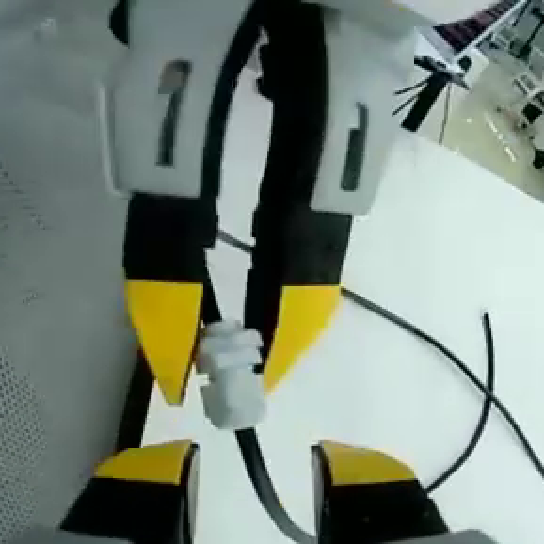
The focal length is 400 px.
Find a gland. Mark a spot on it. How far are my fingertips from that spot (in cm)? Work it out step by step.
Where the fingertips would meet: at (275, 453), depth ≈ 12.5 cm
Gland: at (232, 371), depth ≈ 10.6 cm
Ahead = object depth - fingertip depth = 10.6 - 12.5 = -1.9 cm
Right of the fingertips ≈ -1.2 cm
Down from the fingertips ≈ -3.5 cm
Straight-line distance = √(ahead² + right² + down²) = √((-1.9)² + (-1.2)² + (-3.5)²) = 4.2 cm
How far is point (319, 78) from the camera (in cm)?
9.9
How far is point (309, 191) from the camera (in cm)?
10.9
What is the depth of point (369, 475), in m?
0.088
